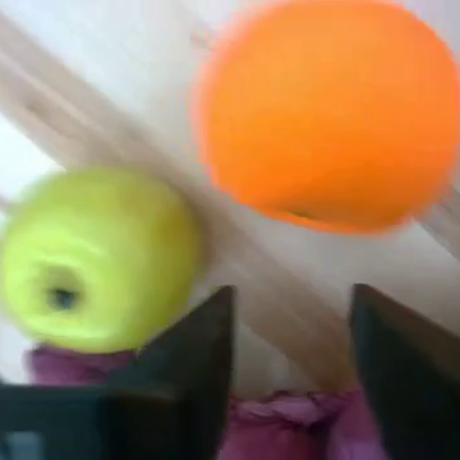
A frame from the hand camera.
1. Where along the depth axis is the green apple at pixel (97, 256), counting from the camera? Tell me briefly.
Estimated at 13.1 cm.
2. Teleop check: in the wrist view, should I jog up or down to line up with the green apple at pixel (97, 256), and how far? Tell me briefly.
Estimate: 0.3 cm up.
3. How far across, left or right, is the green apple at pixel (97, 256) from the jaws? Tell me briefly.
Roughly 5.9 cm left for the green apple at pixel (97, 256).
